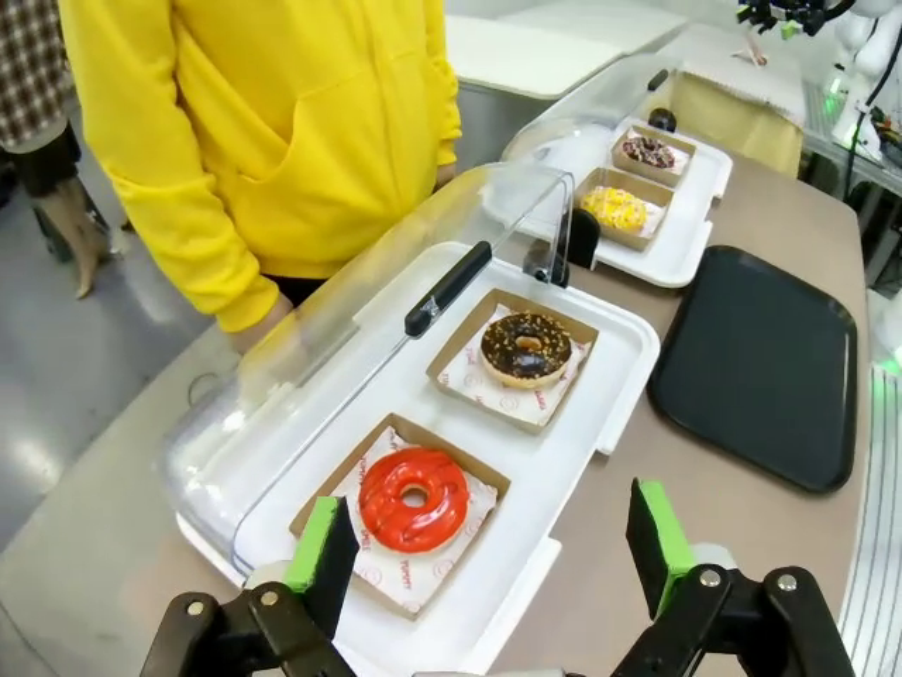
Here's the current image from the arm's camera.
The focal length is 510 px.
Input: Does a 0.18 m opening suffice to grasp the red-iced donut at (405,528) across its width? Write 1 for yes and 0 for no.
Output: 1
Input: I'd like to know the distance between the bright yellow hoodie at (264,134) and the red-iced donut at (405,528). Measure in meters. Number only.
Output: 0.401
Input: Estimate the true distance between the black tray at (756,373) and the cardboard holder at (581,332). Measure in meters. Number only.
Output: 0.224
